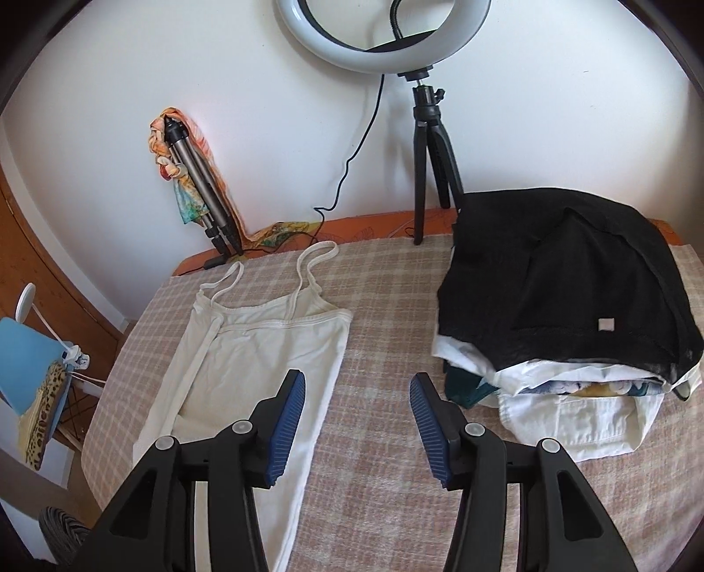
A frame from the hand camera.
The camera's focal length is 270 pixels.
> Can you tell if the checked blanket at [387, 308] is more than 150 mm away from the camera?
Yes.
> Compute the norm of the vector from the checked blanket at [387, 308] to the small tripod at [429, 145].
Best guess: 201 mm.
> How far from the camera would you say the small tripod at [429, 145] is?
About 276 mm.
> Can you tell me which is farther away, point [407, 536] or the narrow doubled strip at [194, 348]?
It's the narrow doubled strip at [194, 348].
